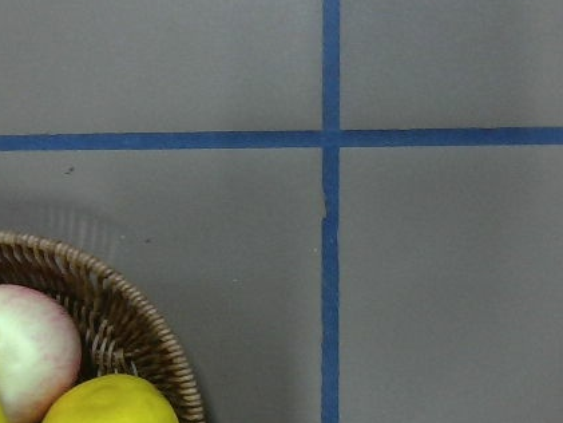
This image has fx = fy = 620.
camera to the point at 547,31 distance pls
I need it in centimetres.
34.7 cm
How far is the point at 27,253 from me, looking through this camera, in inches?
13.5 in
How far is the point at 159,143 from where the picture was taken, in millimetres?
373 mm
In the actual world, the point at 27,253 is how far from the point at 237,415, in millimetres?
151 mm
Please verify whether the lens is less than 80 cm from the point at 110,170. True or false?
True
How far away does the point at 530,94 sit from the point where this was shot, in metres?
0.347 m
